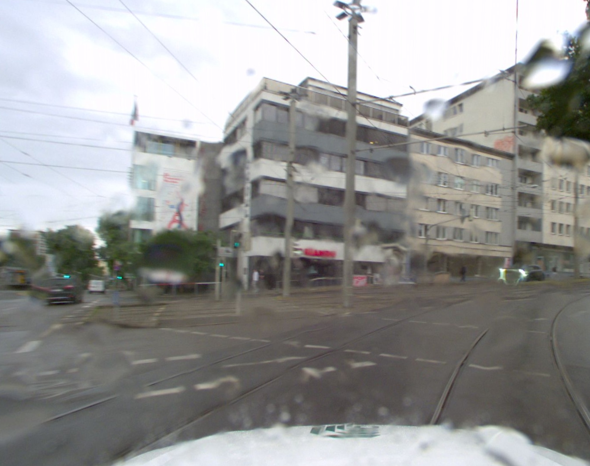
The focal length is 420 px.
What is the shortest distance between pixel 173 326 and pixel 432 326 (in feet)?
22.3

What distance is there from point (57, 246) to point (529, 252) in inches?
2511

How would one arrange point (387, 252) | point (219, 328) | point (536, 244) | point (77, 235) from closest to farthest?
point (219, 328)
point (387, 252)
point (536, 244)
point (77, 235)

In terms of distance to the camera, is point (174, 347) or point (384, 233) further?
point (384, 233)

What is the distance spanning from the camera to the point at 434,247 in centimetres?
4141

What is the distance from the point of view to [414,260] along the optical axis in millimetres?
44206

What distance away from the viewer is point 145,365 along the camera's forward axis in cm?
692

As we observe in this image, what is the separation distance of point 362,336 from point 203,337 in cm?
357

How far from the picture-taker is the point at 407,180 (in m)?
40.6

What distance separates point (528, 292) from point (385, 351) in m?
16.2

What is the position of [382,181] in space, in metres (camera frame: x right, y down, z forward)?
(8.46, -4.74, 39.38)

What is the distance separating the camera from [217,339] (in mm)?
9188

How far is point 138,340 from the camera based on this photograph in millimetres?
9248

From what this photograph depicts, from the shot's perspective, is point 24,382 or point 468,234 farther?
point 468,234

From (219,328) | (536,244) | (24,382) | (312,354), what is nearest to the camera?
(24,382)

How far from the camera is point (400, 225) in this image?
39.9m

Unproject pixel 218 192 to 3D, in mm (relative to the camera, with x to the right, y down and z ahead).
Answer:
(-7949, -4179, 47128)

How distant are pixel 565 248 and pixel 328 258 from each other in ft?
113

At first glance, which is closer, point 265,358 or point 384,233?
point 265,358

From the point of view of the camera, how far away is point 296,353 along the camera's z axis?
24.3 feet

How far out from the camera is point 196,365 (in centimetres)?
685

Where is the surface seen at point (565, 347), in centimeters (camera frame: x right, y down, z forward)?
(518, 214, 736)

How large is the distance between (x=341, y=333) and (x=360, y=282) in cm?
2495
